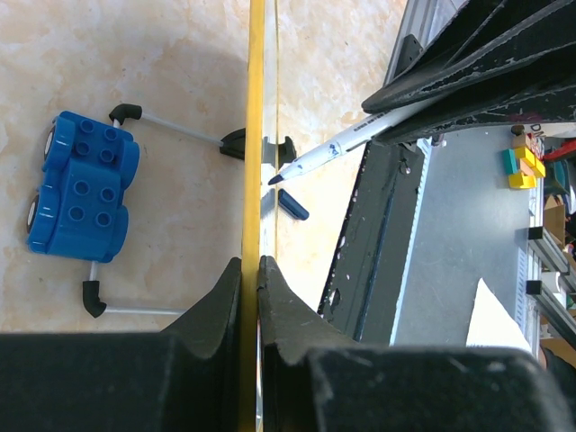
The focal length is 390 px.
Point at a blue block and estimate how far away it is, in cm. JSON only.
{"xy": [78, 225], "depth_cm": 23.2}
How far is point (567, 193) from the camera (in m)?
3.339
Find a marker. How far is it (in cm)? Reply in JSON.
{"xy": [357, 135], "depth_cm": 17.4}
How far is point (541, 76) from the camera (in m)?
0.143
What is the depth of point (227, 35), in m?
0.378
